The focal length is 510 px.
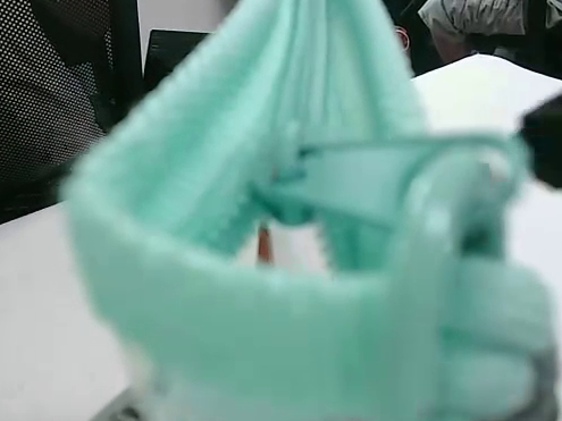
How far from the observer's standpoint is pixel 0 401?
0.279m

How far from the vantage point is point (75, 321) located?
12.60 inches

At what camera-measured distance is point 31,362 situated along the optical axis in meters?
0.298

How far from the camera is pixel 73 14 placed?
512mm

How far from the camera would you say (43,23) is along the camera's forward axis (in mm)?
503

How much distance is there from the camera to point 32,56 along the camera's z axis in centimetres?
51.3

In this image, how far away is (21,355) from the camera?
30.3cm

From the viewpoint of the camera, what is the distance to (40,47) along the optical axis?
1.680ft

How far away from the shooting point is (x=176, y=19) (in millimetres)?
2090

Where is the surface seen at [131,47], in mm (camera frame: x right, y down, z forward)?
(-160, -174, 555)

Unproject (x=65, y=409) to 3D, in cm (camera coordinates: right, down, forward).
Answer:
(-11.3, 10.5, 27.1)

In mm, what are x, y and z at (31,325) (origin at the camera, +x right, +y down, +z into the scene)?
(-155, 71, 321)
